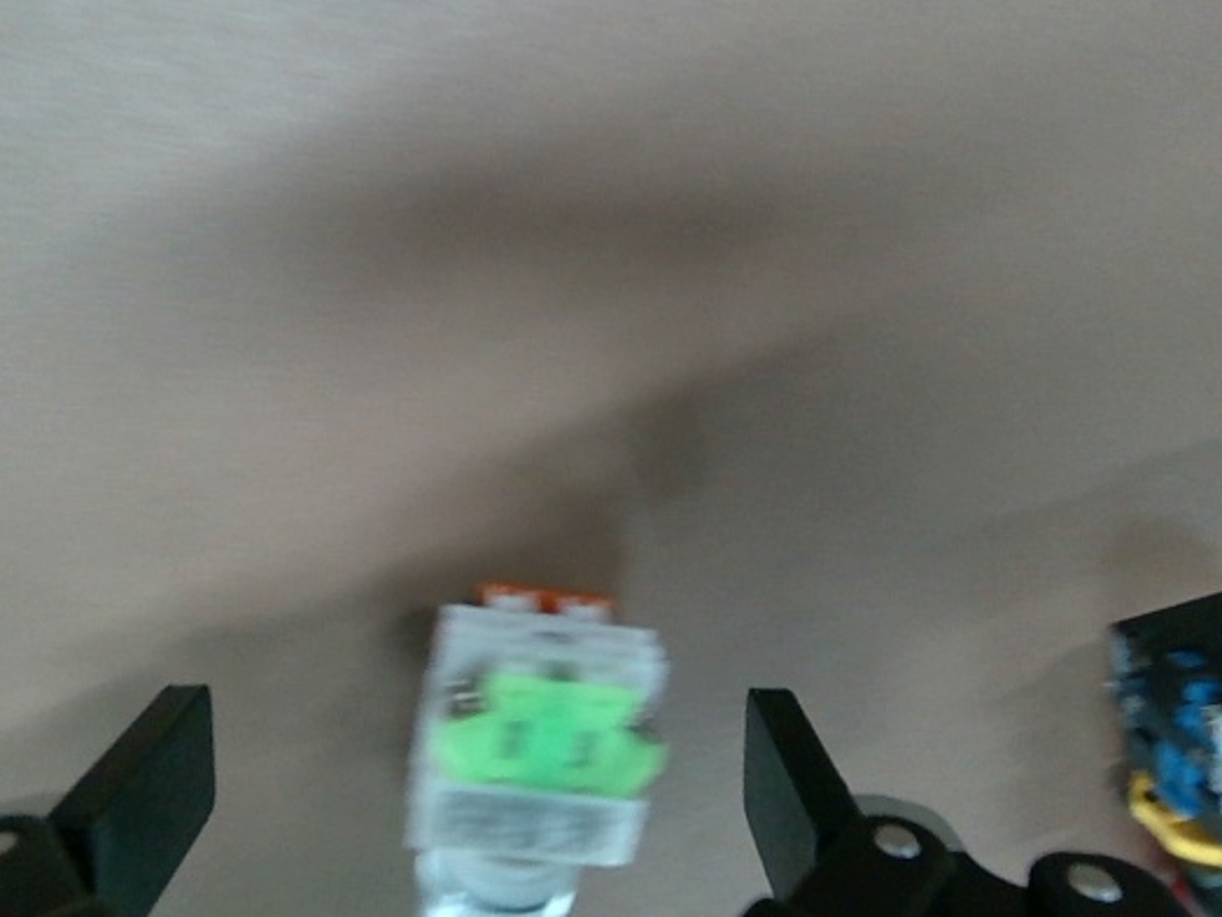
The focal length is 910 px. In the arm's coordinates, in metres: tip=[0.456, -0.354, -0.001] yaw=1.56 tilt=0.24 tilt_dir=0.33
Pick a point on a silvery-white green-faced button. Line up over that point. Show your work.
Silvery-white green-faced button: pixel (537, 743)
Going straight down, the gripper lands at: (482, 709)
Offset right in the image: about 0.009 m
Offset up in the image: about 0.005 m, ignoring height (the point only appears below the landing spot because of the viewpoint)
Image right, in the arm's axes = (cos(yaw), sin(yaw)) = (cos(1.56), sin(1.56)) = (0.011, 1.000)
Image up, in the arm's axes = (-sin(yaw), cos(yaw)) = (-1.000, 0.011)
Move = offset right * image right + offset up * image up = 0.009 * (0.011, 1.000) + 0.005 * (-1.000, 0.011) = (-0.005, 0.009) m
Goal = tip + move = (0.456, -0.354) + (-0.005, 0.009) = (0.451, -0.345) m
Length of the move = sqrt((-0.005)^2 + 0.009^2) = 0.010 m
Lined up to begin with (within 0.02 m)? 0.010 < 0.02, so yes
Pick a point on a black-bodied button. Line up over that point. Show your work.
Black-bodied button: pixel (1206, 719)
Going straight down, the gripper lands at: (482, 709)
Offset right in the image: about 0.133 m
Offset up in the image: about -0.006 m
Image right, in the arm's axes = (cos(yaw), sin(yaw)) = (cos(1.56), sin(1.56)) = (0.011, 1.000)
Image up, in the arm's axes = (-sin(yaw), cos(yaw)) = (-1.000, 0.011)
Move = offset right * image right + offset up * image up = 0.133 * (0.011, 1.000) + (-0.006) * (-1.000, 0.011) = (0.007, 0.133) m
Goal = tip + move = (0.456, -0.354) + (0.007, 0.133) = (0.463, -0.221) m
Length of the move = sqrt(0.007^2 + 0.133^2) = 0.133 m
Lined up to begin with (within 0.02 m)? 0.133 >= 0.02, so no
